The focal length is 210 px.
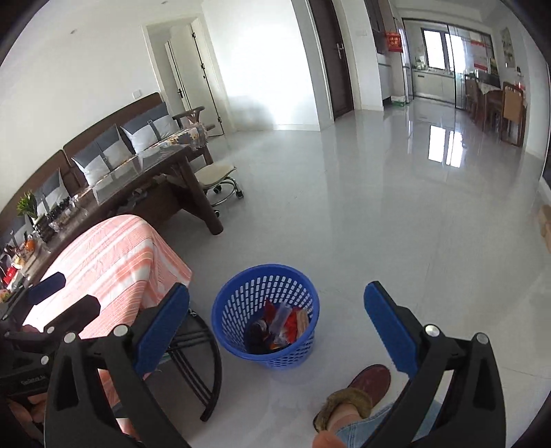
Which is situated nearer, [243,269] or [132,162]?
[243,269]

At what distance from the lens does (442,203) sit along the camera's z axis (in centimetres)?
91.1

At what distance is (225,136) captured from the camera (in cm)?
290.5

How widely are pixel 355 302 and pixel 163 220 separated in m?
1.099

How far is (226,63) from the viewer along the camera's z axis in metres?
2.198

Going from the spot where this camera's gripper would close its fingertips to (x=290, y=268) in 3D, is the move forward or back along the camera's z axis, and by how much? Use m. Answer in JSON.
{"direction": "forward", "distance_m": 0.392}

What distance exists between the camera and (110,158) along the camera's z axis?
5.089 feet

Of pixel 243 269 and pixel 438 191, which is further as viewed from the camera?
pixel 438 191

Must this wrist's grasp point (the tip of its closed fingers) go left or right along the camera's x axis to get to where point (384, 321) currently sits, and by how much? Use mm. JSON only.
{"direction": "right", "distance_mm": 50}

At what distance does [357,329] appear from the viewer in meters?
0.587

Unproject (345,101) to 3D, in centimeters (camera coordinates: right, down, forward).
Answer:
(104.4, -187.1, 261.5)

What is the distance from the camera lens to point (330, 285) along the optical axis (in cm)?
74.2

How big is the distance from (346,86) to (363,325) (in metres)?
3.270

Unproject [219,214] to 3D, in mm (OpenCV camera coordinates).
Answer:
(-336, -79, 1248)

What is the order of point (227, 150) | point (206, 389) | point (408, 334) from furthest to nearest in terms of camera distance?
point (227, 150) > point (206, 389) > point (408, 334)

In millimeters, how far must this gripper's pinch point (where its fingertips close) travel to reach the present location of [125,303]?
291

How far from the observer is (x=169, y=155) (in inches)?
31.83

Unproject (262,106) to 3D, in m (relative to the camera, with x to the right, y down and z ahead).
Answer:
(-0.155, -1.556, 2.398)

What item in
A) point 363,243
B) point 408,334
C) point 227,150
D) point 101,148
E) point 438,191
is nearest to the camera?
point 408,334

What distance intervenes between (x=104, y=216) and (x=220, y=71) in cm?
277.6

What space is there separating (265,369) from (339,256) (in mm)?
516

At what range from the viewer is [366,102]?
2677mm

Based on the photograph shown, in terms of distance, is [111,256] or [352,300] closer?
[111,256]

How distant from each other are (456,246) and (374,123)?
203.0cm

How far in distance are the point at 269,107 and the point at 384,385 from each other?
2.778 meters

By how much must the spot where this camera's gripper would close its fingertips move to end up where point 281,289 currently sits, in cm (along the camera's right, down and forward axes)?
(1.7, 13.8, 45.7)

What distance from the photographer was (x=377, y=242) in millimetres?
841
